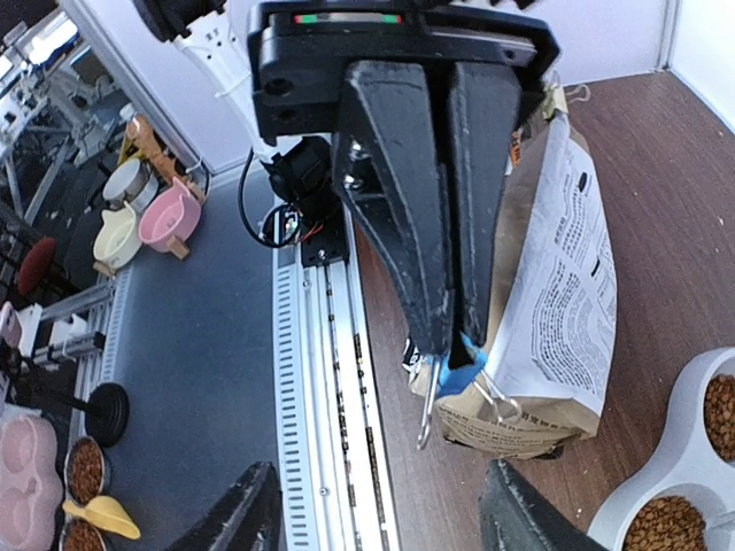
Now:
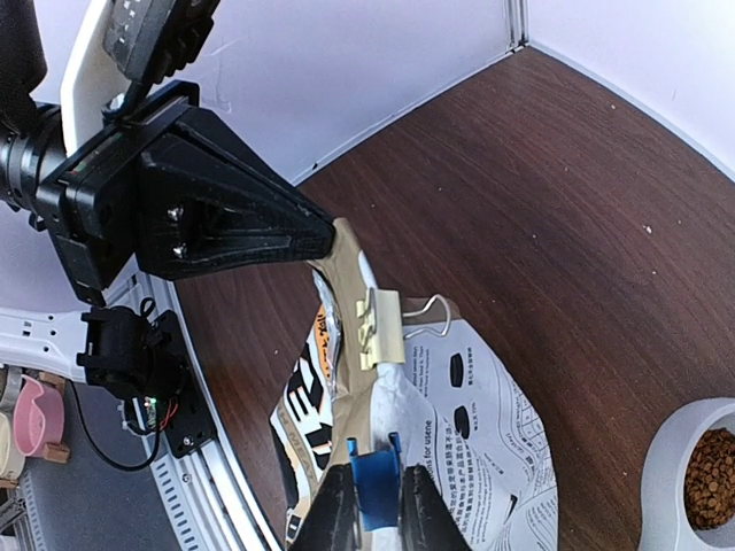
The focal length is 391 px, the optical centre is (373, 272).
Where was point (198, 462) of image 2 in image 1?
[322, 274]
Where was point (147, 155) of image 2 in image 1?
moved
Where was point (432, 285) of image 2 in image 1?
hidden
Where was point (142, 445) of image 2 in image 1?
[272, 255]
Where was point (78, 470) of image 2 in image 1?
[193, 266]
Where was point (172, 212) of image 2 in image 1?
moved
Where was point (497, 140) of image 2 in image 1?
[626, 125]
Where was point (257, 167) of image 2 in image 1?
moved
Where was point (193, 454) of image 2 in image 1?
[320, 267]
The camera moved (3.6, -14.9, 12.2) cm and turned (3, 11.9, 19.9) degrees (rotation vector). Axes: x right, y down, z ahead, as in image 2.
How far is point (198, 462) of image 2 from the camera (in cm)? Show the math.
Same point in image 1: (322, 274)
Lens distortion: too large to triangulate
Depth by eye ≈ 38.6 cm
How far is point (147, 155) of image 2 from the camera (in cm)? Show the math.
Same point in image 1: it moved, so can't triangulate
Depth by eye ≈ 11.7 cm
